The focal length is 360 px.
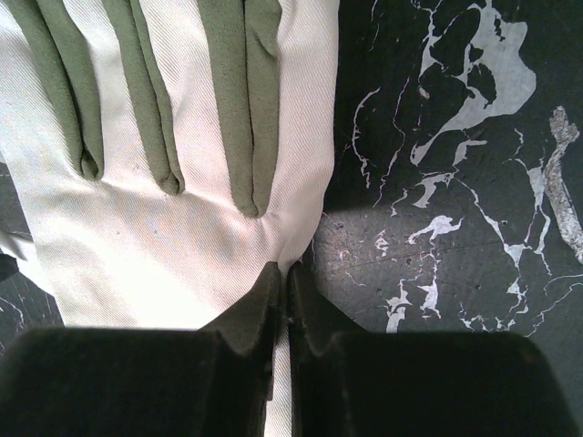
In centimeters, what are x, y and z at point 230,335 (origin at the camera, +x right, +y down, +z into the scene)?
(-1.3, 2.3, 7.4)

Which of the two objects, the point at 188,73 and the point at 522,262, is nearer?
the point at 188,73

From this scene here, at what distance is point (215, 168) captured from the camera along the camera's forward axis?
5.31 inches

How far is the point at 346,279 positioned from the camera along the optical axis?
0.177 meters

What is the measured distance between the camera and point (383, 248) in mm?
165

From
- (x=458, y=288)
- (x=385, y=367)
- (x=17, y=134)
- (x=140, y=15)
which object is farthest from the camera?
(x=458, y=288)

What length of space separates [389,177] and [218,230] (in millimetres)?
74

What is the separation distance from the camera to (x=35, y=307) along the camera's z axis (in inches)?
9.13

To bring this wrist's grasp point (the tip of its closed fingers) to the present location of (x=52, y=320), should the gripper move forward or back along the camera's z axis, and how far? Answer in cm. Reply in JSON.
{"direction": "forward", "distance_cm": 8.6}

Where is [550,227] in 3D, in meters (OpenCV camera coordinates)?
(0.107, 0.002, 0.146)

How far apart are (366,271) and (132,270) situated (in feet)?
0.354

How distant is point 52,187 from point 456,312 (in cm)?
19.3

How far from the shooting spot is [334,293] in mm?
182

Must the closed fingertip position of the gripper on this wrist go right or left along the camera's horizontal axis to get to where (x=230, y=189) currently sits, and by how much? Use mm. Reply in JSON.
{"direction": "left", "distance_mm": 21}

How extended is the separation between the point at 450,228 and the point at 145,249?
131mm

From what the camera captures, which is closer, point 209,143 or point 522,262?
point 209,143

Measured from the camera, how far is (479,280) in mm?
163

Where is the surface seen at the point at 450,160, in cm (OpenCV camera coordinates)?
(6.3, -2.4, 14.1)

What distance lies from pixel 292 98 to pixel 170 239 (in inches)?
3.02

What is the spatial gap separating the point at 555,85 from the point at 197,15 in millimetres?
123

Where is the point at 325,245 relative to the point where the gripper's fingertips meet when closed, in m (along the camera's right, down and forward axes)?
(0.018, -0.009, 0.020)

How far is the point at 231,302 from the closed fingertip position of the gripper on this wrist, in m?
0.029

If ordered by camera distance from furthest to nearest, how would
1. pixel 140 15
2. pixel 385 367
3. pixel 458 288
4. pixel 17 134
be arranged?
pixel 458 288
pixel 17 134
pixel 140 15
pixel 385 367

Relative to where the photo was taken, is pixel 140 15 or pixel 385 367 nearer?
pixel 385 367

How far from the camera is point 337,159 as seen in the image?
14.9 centimetres

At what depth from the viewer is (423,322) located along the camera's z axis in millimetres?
181

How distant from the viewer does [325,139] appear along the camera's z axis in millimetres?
123
